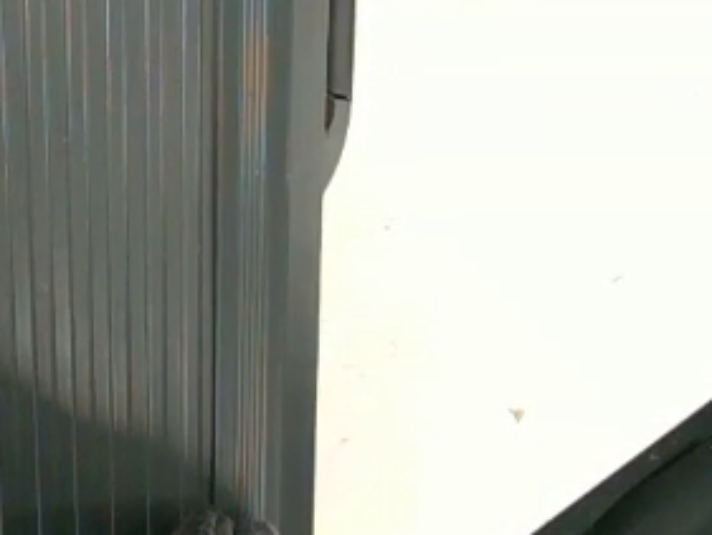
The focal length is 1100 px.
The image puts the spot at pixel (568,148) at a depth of 30.9 centimeters.
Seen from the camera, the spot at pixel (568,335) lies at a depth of 31.8 centimeters.
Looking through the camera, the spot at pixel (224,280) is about 15.1 centimeters away.
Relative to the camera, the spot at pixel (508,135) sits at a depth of 29.7 centimeters.
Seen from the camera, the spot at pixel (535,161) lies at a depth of 30.3 centimeters.
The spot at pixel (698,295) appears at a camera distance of 34.7 centimeters.
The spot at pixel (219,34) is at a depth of 14.7 centimeters.
